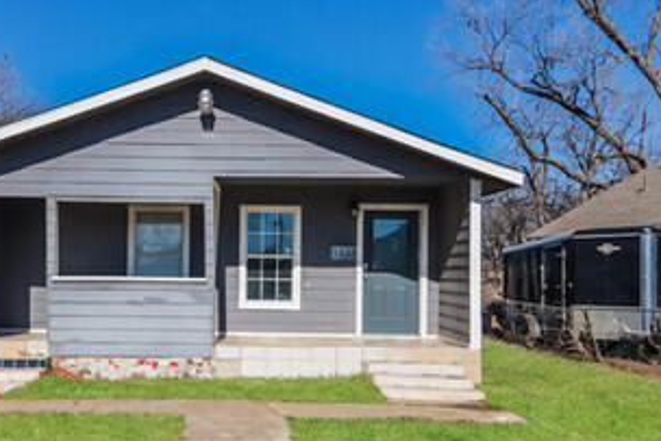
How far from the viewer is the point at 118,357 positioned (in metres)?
8.67

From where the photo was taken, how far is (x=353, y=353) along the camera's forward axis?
921 cm

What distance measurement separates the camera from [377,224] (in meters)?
10.4

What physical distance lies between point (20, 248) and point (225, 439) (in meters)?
5.41

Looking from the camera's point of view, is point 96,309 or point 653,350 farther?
point 653,350

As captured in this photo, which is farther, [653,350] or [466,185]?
[653,350]

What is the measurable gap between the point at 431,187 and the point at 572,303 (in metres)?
4.39

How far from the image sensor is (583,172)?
1424 inches

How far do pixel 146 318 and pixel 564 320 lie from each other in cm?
774

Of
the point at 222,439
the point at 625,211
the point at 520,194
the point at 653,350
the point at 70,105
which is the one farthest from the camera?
the point at 520,194

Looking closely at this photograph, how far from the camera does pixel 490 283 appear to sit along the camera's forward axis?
35.6 m

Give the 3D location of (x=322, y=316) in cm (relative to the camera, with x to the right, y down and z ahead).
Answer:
(-16, 140, 1028)

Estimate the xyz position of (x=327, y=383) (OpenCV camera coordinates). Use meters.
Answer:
(-0.09, 2.02, 8.77)

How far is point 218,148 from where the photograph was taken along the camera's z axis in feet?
29.0

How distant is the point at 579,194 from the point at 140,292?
116 feet

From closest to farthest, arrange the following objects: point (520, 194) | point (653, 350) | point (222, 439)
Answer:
point (222, 439) < point (653, 350) < point (520, 194)

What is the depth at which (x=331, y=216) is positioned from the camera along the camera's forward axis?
1028 cm

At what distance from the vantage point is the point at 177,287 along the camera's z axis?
8.69 metres

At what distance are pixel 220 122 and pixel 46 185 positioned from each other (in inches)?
97.3

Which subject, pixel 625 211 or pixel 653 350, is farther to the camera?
pixel 625 211

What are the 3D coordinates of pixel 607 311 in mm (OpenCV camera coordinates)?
(4493, 1456, 12244)

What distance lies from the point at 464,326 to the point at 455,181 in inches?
77.2

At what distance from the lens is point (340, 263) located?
10.3 metres
